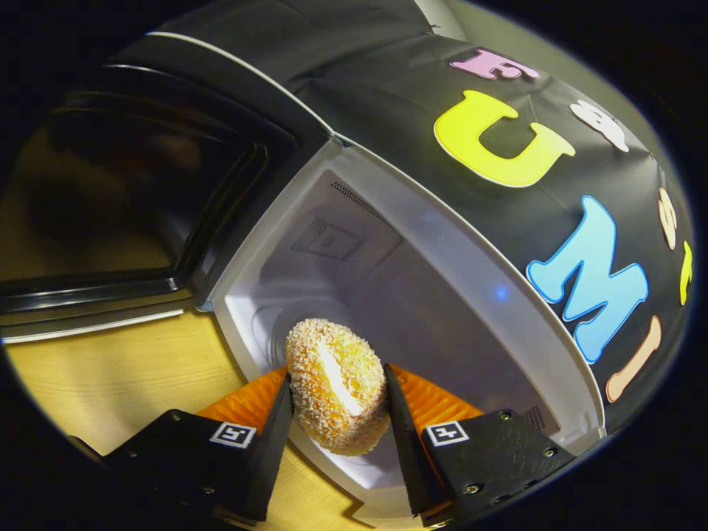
Q: What depth does the camera see the spot at (254, 268) at? Use metres. Digits only.
A: 0.199
Q: What depth does the camera see the spot at (349, 98) at? Use metres. Digits only.
A: 0.543
Q: What depth does the camera see the spot at (384, 262) at? Use metres. Digits only.
A: 0.355
Q: What depth does the camera see the spot at (250, 139) at? Use metres. Digits only.
A: 0.109
Q: What depth does the camera see the spot at (456, 421) at? Use metres. Digits only.
A: 0.064
Q: What depth does the camera see the spot at (251, 301) at? Use metres. Digits only.
A: 0.220
Q: Find out if the spot at (334, 346) is farther than 0.3 m from the camera
A: no
